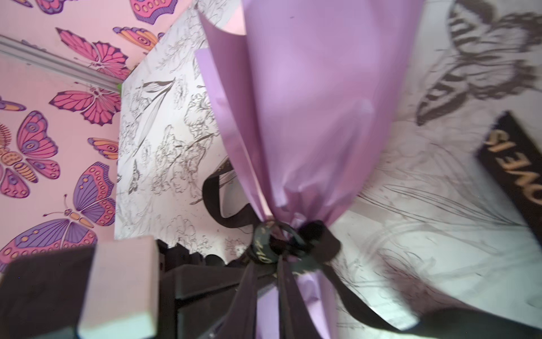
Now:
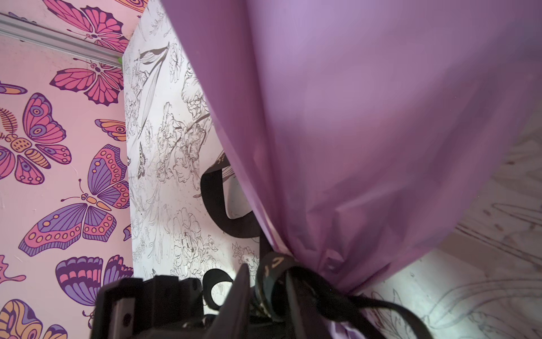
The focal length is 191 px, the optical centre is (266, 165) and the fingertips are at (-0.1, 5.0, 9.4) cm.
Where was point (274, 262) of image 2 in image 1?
[267, 224]
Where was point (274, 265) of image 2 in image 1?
[268, 226]
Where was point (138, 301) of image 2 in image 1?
[163, 258]
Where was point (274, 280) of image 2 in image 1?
[269, 233]
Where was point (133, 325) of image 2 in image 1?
[164, 270]
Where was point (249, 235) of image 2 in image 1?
[241, 227]
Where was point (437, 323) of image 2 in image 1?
[363, 261]
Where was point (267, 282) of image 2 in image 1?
[263, 236]
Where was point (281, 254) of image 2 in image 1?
[268, 220]
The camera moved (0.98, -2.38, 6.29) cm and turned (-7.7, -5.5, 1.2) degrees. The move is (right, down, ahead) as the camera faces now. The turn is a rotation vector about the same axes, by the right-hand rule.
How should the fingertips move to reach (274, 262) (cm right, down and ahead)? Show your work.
In image 1: (267, 224)
Lens distortion: small
Corrected for the turn = (267, 224) rotated by (7.7, 5.5, -1.2) degrees = (286, 197)
Disparity in y = 197 - 262 = -65 px
Pixels from centre = 197 - 165 = 32 px
Depth = (focal length * move down - pixels from centre * move ahead) / disparity = (191 * (-2.38) - 32 * 6.29) / (-65) = (-454.58 - 201.28) / (-65) = -655.86 / (-65) = 10.1 cm
Right of the camera ≈ 0.5 cm
Down from the camera ≈ 4.8 cm
From the fingertips = (right, down, depth) - fingertips = (0.5, 4.8, 10.1) - (-0.1, 5.0, 9.4) = (0.6, -0.2, 0.7) cm
Would closing now pinch that exact spot? maybe
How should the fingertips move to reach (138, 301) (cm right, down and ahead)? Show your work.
In image 1: (163, 258)
Lens distortion: small
Corrected for the turn = (163, 258) rotated by (7.7, 5.5, -1.2) degrees = (192, 227)
Disparity in y = 227 - 301 = -74 px
Pixels from centre = 227 - 165 = 62 px
Depth = (focal length * move down - pixels from centre * move ahead) / disparity = (191 * (-2.38) - 62 * 6.29) / (-74) = (-454.58 - 389.98) / (-74) = -844.56 / (-74) = 11.4 cm
Right of the camera ≈ -7.6 cm
Down from the camera ≈ 7.7 cm
From the fingertips = (right, down, depth) - fingertips = (-7.6, 7.7, 11.4) - (-0.1, 5.0, 9.4) = (-7.5, 2.7, 2.0) cm
Would closing now pinch that exact spot? no
